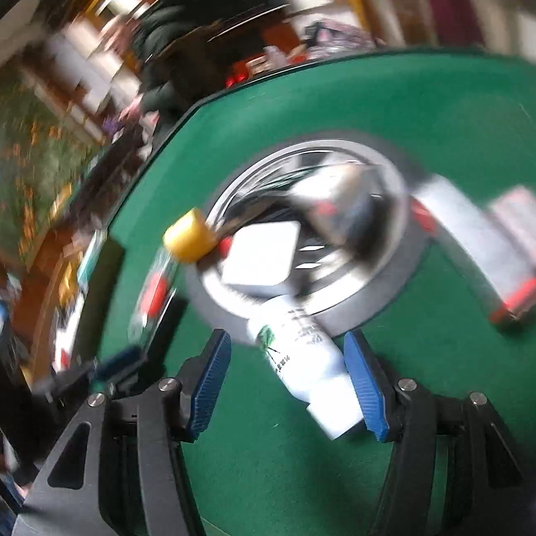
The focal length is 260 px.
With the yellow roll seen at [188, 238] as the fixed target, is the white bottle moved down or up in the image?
up
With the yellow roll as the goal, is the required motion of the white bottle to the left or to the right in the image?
left
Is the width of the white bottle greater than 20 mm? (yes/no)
yes
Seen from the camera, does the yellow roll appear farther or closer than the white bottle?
farther
